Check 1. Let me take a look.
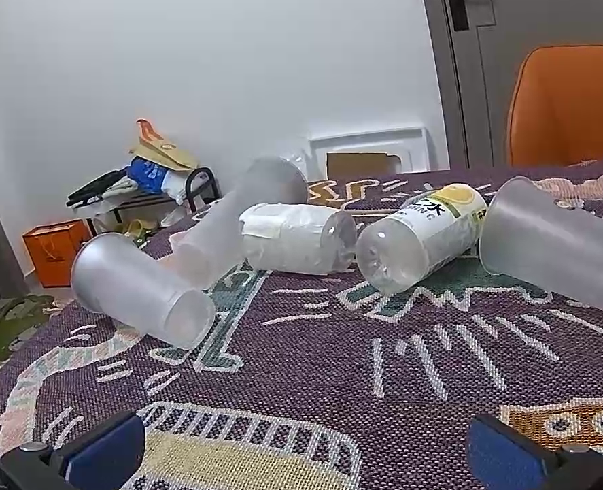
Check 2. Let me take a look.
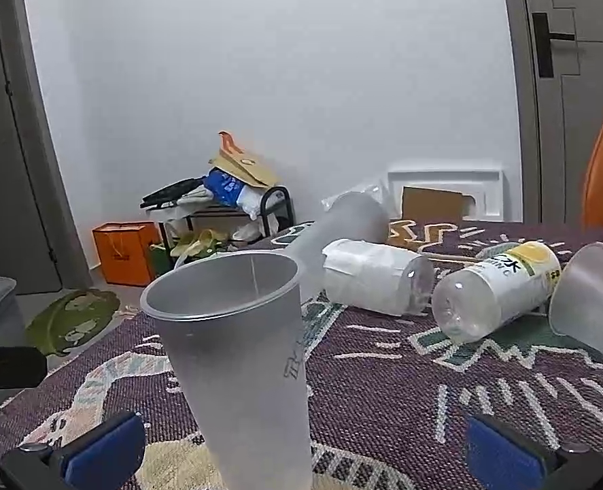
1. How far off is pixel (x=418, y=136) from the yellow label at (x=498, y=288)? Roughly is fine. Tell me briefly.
roughly 1.5 meters
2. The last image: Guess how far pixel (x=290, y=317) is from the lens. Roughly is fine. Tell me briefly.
About 0.2 meters.
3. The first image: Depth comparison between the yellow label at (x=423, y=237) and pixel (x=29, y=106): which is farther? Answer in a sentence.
That's pixel (x=29, y=106).
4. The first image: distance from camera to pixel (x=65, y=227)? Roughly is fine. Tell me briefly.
2.4 meters from the camera.
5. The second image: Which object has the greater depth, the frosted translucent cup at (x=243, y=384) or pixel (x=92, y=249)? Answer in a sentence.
That would be pixel (x=92, y=249).
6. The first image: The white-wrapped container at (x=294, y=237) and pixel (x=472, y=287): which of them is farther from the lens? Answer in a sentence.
I think the white-wrapped container at (x=294, y=237).
